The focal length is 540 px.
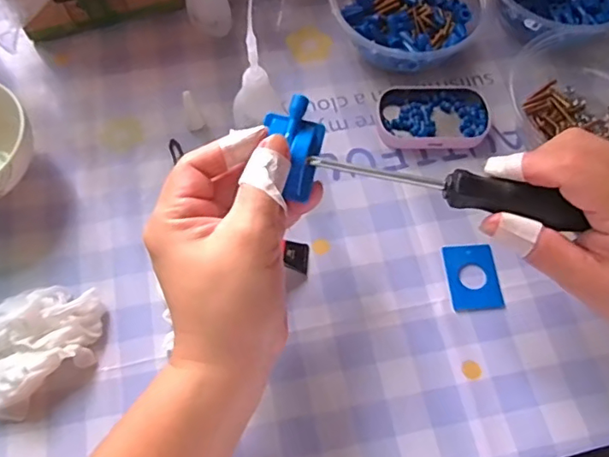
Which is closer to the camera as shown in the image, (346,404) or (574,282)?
(574,282)

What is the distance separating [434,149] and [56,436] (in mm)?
303

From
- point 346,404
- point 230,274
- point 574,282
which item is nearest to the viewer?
point 230,274

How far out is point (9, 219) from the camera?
358 mm

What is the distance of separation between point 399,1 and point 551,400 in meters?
0.302

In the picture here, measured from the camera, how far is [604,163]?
9.97 inches

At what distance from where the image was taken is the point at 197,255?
24.8cm

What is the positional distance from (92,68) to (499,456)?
384 mm

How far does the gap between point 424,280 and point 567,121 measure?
0.159 metres

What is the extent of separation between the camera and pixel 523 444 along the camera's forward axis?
12.21 inches

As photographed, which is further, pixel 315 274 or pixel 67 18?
pixel 67 18

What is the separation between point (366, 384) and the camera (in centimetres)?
32.3

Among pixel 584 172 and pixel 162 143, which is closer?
pixel 584 172

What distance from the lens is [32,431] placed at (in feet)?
1.014

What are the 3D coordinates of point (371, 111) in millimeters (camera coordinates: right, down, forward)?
(50, -87, 397)

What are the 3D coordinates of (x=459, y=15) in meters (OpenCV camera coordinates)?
(0.118, -0.161, 0.402)

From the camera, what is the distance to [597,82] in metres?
0.404

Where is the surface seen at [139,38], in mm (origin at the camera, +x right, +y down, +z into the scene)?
(-130, -150, 417)

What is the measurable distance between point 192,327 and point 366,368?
0.127 meters

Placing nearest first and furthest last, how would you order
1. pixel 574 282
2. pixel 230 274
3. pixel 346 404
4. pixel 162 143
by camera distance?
1. pixel 230 274
2. pixel 574 282
3. pixel 346 404
4. pixel 162 143

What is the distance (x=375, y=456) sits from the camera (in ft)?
1.006

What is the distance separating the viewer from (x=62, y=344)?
312 millimetres

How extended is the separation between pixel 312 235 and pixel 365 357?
0.277 ft
